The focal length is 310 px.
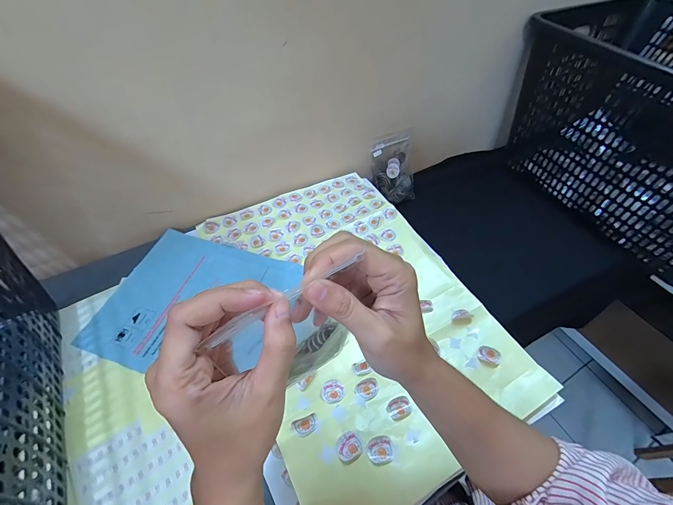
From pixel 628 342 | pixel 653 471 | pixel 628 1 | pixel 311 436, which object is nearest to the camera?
pixel 311 436

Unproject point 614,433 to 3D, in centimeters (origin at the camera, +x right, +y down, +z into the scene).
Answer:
(110.1, 71.4, 123.9)

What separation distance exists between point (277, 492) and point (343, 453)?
0.08 metres

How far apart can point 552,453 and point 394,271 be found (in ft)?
0.71

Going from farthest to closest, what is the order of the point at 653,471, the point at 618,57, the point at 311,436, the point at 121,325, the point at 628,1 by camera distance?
1. the point at 653,471
2. the point at 628,1
3. the point at 618,57
4. the point at 121,325
5. the point at 311,436

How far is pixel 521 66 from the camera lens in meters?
0.68

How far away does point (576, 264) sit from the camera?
0.74 metres

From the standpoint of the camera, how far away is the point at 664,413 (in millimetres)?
1146

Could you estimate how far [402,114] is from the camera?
0.94 metres

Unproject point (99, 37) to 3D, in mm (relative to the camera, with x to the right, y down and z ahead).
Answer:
(-305, -277, 404)

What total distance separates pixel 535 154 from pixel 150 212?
0.79 metres

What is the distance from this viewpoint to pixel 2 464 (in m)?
0.33

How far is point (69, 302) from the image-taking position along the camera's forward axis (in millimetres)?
444

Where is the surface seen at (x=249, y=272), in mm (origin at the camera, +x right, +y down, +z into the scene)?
(-133, 30, 476)

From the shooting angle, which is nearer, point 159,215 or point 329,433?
point 329,433

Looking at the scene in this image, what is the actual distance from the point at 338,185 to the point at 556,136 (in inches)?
18.22

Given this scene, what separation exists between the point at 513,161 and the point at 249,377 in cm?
84.7

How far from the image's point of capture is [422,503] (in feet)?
1.01

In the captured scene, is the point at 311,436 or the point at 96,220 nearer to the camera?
the point at 311,436

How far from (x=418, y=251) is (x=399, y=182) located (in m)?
0.23

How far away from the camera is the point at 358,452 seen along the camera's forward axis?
0.33 metres

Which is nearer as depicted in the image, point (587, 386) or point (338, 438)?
point (338, 438)

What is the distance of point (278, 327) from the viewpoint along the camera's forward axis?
6.17 inches
